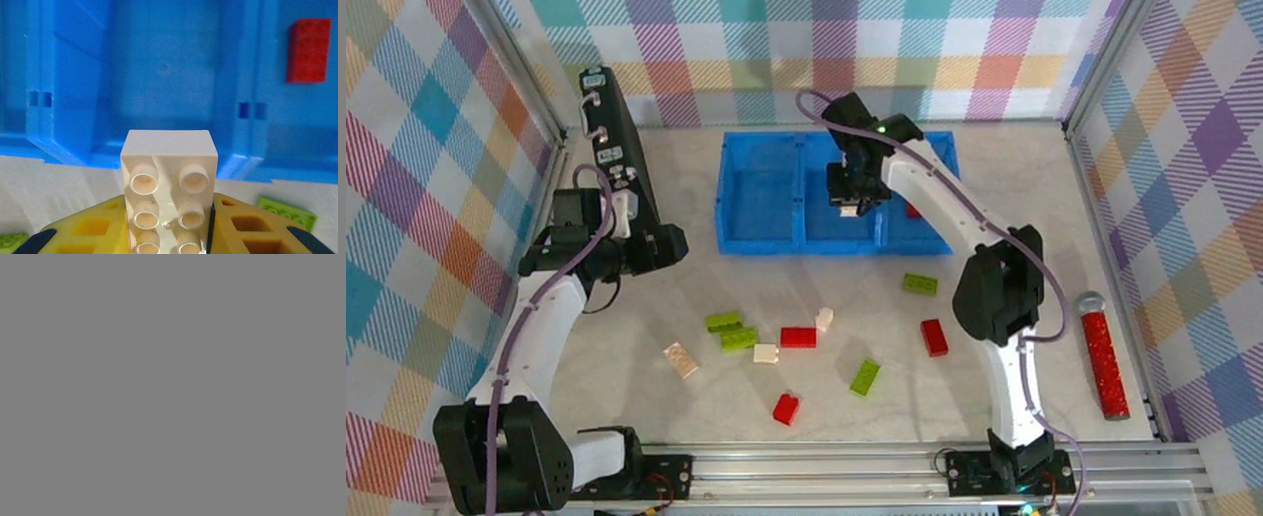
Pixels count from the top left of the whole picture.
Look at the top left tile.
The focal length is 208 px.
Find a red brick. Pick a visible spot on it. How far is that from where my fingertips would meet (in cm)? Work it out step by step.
Where the fingertips would meet: at (169, 206), depth ≈ 9.3 cm
Red brick: at (309, 50), depth ≈ 21.1 cm
Forward = object depth − fingertip depth = 21.1 − 9.3 = 11.8 cm
Right of the fingertips ≈ 14.5 cm
Down from the fingertips ≈ -11.4 cm
Total distance = √(forward² + right² + down²) = √(11.8² + 14.5² + (-11.4)²) = 21.9 cm
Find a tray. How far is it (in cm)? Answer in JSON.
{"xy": [164, 69], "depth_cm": 25.0}
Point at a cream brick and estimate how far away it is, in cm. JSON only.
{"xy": [169, 180], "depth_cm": 7.1}
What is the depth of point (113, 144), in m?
0.26
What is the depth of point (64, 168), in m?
0.28
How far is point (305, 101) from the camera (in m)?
0.24
